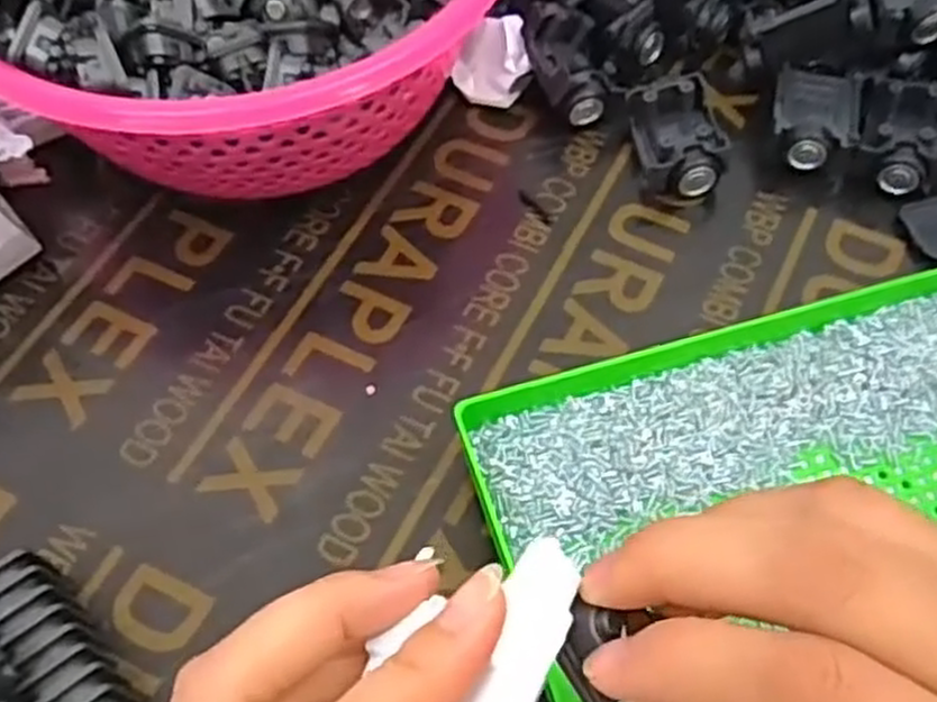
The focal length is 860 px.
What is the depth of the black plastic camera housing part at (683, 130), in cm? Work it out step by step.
Endpoints: (661, 78), (699, 201)
Actual size ≈ 6.4 cm
Apparent size = √((699 - 661)² + (201 - 78)²) = 129 px
Distance from the camera = focal length × actual size / apparent size = 860 × 6.4 / 129 = 42.7 cm
